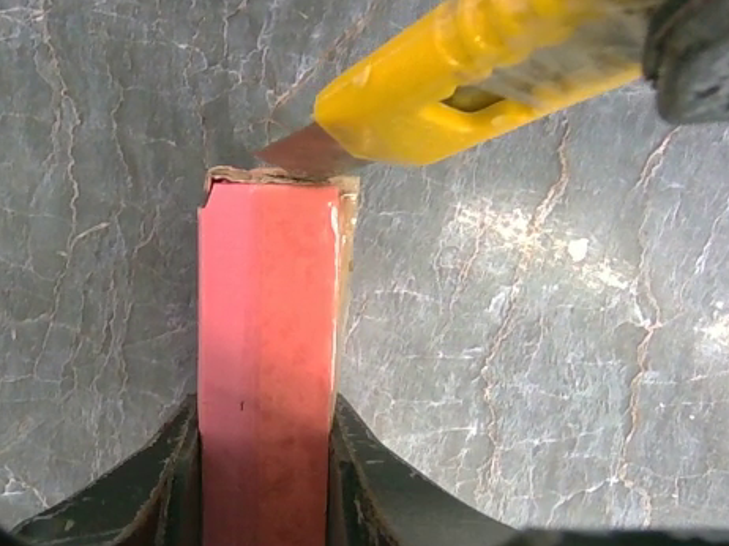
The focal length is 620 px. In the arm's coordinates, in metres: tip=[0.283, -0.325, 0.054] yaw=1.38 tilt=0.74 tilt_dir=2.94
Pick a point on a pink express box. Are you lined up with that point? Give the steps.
Pink express box: at (265, 360)
Spot straight below the gripper: (265, 410)
Gap right in the picture ≈ 0.001 m
Gap up in the picture ≈ 0.017 m
Picture right, in the arm's axes = (cos(yaw), sin(yaw)) = (cos(1.38), sin(1.38)) = (0.190, 0.982)
Picture up, in the arm's axes = (-sin(yaw), cos(yaw)) = (-0.982, 0.190)
Move = gap right × picture right + gap up × picture up = 0.001 × (0.190, 0.982) + 0.017 × (-0.982, 0.190) = (-0.017, 0.004) m
Goal = tip + move = (0.283, -0.325) + (-0.017, 0.004) = (0.266, -0.321) m
Distance to move = √((-0.017)² + 0.004²) = 0.017 m
Lined up (within 0.02 m)? 0.017 < 0.02, so yes
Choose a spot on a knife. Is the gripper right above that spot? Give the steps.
Knife: at (502, 48)
Spot straight below the gripper: (265, 410)
Gap right in the picture ≈ 0.025 m
Gap up in the picture ≈ 0.058 m
Picture right, in the arm's axes = (cos(yaw), sin(yaw)) = (cos(1.38), sin(1.38)) = (0.190, 0.982)
Picture up, in the arm's axes = (-sin(yaw), cos(yaw)) = (-0.982, 0.190)
Move = gap right × picture right + gap up × picture up = 0.025 × (0.190, 0.982) + 0.058 × (-0.982, 0.190) = (-0.052, 0.036) m
Goal = tip + move = (0.283, -0.325) + (-0.052, 0.036) = (0.231, -0.289) m
Distance to move = √((-0.052)² + 0.036²) = 0.063 m
Lined up (within 0.02 m)? 0.063 ≥ 0.02, so no
